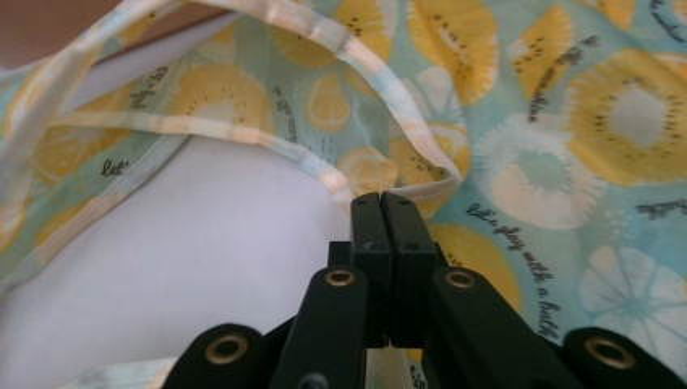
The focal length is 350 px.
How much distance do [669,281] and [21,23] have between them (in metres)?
0.238

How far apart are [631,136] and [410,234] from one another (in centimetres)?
11.4

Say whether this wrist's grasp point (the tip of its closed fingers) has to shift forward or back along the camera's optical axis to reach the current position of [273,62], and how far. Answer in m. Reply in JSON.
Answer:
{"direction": "forward", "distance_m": 0.042}

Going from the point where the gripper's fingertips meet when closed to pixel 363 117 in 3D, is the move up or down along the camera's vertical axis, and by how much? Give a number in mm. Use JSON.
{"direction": "up", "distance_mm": 36}

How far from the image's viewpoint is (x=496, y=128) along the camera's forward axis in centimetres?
13.2

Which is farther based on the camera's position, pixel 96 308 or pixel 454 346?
pixel 96 308

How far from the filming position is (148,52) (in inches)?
6.51

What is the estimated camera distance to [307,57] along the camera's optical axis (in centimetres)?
15.0

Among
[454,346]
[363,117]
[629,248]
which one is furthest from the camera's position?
[363,117]

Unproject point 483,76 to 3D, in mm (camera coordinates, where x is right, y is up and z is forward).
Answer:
(57, 48, 143)

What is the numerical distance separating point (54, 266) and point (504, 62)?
0.195m

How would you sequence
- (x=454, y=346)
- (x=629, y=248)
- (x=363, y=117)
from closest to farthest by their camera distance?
(x=454, y=346) → (x=629, y=248) → (x=363, y=117)

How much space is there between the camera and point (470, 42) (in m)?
0.156

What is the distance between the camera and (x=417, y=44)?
0.150 meters

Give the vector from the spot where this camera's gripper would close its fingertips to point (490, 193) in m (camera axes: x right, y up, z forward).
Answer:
(0.041, 0.007, 0.006)

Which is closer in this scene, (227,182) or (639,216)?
(639,216)

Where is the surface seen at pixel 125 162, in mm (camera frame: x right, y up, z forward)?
(-83, 12, 133)

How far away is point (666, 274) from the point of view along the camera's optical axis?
0.096 meters

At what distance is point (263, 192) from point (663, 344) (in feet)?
0.397

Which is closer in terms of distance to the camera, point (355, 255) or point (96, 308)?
point (355, 255)

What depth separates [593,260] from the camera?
0.103 m

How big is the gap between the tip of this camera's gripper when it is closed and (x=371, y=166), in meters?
0.020

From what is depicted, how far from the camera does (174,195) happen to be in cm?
12.8

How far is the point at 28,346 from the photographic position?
0.391 ft

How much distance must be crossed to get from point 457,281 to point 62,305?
0.447ft

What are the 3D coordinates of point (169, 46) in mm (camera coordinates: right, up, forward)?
(-82, 70, 166)
